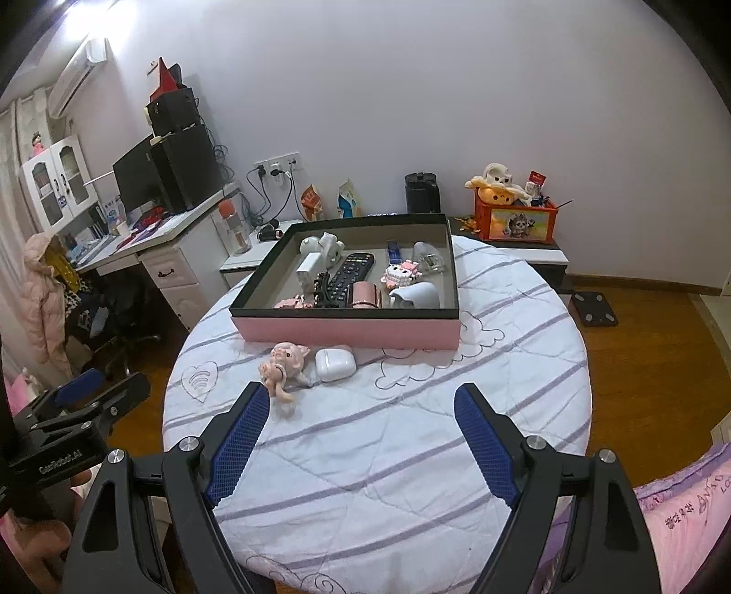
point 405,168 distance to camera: 1.106 m
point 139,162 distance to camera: 1.032 m
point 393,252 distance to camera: 0.435 m
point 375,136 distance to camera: 1.030 m
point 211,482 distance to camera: 0.060 m
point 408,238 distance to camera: 0.461 m
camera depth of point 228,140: 1.101 m
